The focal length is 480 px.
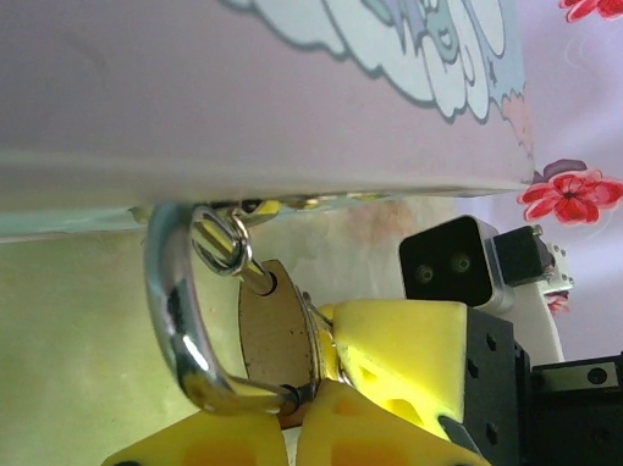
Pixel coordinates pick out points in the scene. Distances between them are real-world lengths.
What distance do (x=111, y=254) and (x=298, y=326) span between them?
5.3 centimetres

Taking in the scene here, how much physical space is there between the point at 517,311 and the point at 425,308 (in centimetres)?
9.1

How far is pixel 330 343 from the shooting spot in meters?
0.130

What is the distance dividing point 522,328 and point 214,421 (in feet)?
0.547

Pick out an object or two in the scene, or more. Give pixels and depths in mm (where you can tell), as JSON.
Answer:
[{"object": "padlock", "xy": [274, 333], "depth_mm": 101}, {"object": "tin", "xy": [143, 62]}]

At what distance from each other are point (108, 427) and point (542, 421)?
0.134 m

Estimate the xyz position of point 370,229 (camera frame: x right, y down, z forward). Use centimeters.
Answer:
(3.7, -0.2, 30.5)

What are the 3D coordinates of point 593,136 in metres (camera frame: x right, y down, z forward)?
(0.360, -0.125, 0.628)

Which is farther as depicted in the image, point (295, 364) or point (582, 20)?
point (582, 20)

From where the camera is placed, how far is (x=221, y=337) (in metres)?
0.154

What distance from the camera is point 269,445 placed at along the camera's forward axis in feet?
0.222

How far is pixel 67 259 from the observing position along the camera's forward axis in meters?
0.106

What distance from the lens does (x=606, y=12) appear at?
0.644 metres

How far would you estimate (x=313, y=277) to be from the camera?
0.222m

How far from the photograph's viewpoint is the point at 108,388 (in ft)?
0.369

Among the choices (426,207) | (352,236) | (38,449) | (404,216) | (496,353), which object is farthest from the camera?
(426,207)

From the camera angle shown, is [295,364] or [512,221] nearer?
[295,364]

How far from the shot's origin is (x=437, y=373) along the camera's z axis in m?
0.125
